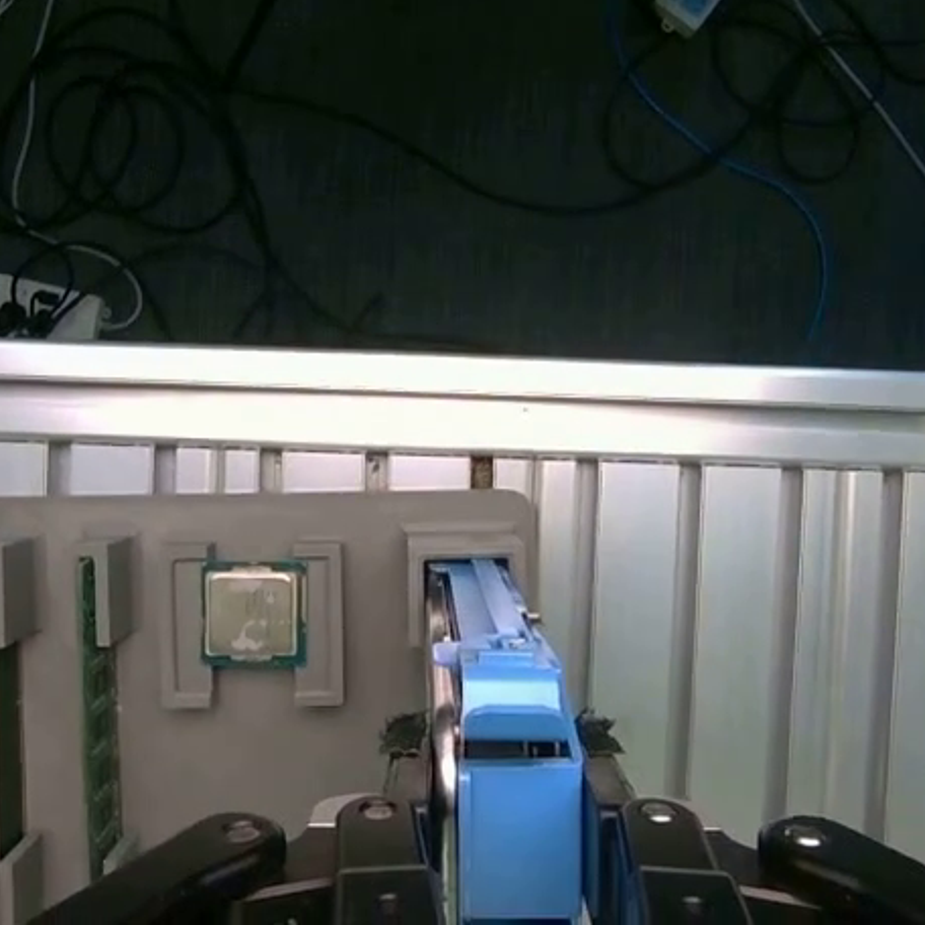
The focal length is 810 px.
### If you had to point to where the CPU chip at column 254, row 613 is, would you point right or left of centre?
left

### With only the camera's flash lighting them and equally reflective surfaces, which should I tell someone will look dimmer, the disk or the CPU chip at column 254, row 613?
the CPU chip

